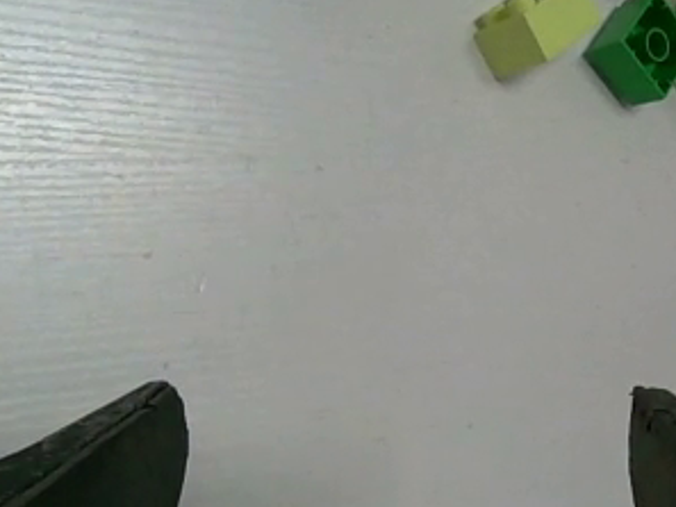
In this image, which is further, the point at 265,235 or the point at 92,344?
the point at 265,235

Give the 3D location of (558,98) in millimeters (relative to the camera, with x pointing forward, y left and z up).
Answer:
(356, -89, 62)

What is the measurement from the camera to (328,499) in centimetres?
30.6

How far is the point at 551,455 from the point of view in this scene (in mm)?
349

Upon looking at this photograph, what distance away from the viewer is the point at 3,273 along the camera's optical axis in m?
0.26

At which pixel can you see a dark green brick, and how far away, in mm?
[642,48], 349 mm

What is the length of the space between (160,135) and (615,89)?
190 mm

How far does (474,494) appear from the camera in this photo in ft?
1.09

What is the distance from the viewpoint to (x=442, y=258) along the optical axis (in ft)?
1.08

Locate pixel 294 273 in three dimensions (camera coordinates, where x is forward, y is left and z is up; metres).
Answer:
(0.303, 0.014, -0.007)

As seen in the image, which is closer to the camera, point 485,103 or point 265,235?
point 265,235

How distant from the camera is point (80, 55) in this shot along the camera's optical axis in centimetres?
27.6

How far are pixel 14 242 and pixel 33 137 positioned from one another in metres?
0.03

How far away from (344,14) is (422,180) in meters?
0.06

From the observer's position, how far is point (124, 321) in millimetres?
278

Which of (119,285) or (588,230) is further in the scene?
(588,230)

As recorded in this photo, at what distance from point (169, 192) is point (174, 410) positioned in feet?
0.48

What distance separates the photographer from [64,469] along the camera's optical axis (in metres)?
0.11
